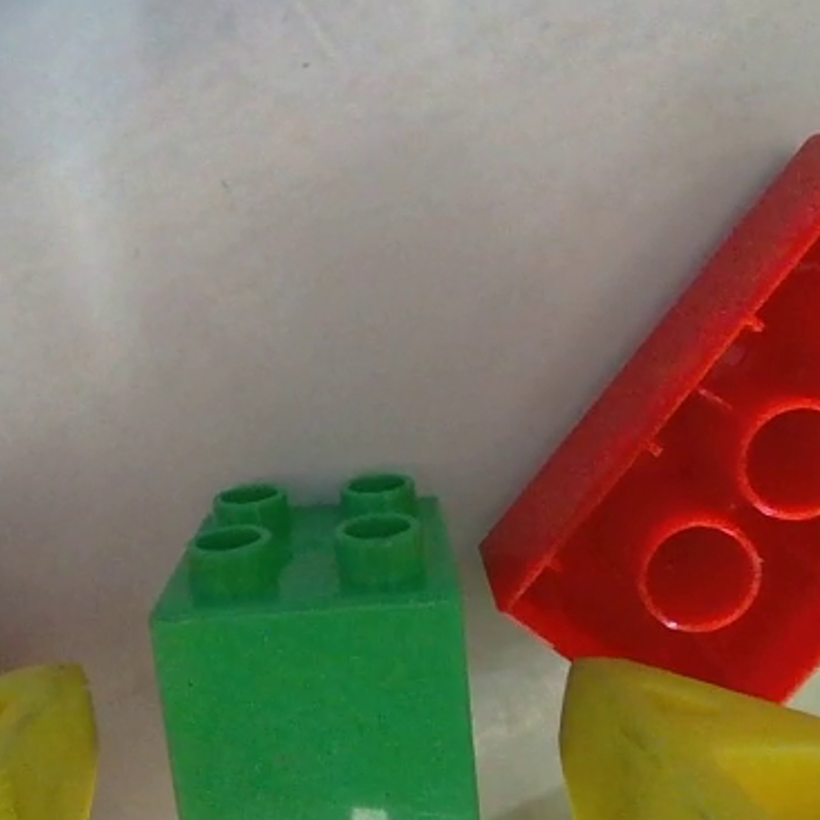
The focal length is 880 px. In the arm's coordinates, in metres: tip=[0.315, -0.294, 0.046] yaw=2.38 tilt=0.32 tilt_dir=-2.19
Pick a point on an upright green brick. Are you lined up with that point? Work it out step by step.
Upright green brick: at (314, 684)
Spot straight below the gripper: (325, 705)
Gap right in the image ~ -0.001 m
Gap up in the image ~ 0.006 m
Image right, in the arm's axes = (cos(yaw), sin(yaw)) = (cos(2.38), sin(2.38)) = (-0.724, 0.690)
Image up, in the arm's axes = (-sin(yaw), cos(yaw)) = (-0.690, -0.724)
Move = gap right * image right + gap up * image up = -0.001 * (-0.724, 0.690) + 0.006 * (-0.690, -0.724) = (-0.003, -0.005) m
Goal = tip + move = (0.315, -0.294) + (-0.003, -0.005) = (0.312, -0.299) m
Length of the move = sqrt((-0.003)**2 + (-0.005)**2) = 0.006 m
Lined up (within 0.02 m)? 0.006 < 0.02, so yes
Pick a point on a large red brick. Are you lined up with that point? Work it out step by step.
Large red brick: at (778, 482)
Spot straight below the gripper: (325, 705)
Gap right in the image ~ 0.049 m
Gap up in the image ~ 0.023 m
Image right, in the arm's axes = (cos(yaw), sin(yaw)) = (cos(2.38), sin(2.38)) = (-0.724, 0.690)
Image up, in the arm's axes = (-sin(yaw), cos(yaw)) = (-0.690, -0.724)
Move = gap right * image right + gap up * image up = 0.049 * (-0.724, 0.690) + 0.023 * (-0.690, -0.724) = (-0.051, 0.017) m
Goal = tip + move = (0.315, -0.294) + (-0.051, 0.017) = (0.264, -0.277) m
Length of the move = sqrt((-0.051)**2 + 0.017**2) = 0.054 m
Lined up (within 0.02 m)? 0.054 >= 0.02, so no
